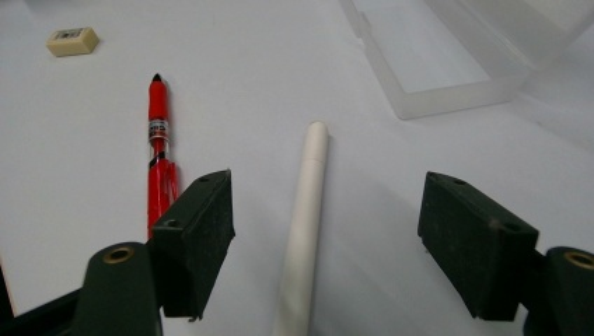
> If the camera image is displayed rotated a half-turn, which side, right or left, would the white pen at column 306, row 216 be on relative to the red pen at column 159, row 158? Format: JSON
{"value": "left"}
> To push the red pen at column 159, row 158 away from the white pen at column 306, row 216, which side of the red pen at column 159, row 158 does my hand go on, right or left, from the camera's view? Format: JSON
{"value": "right"}
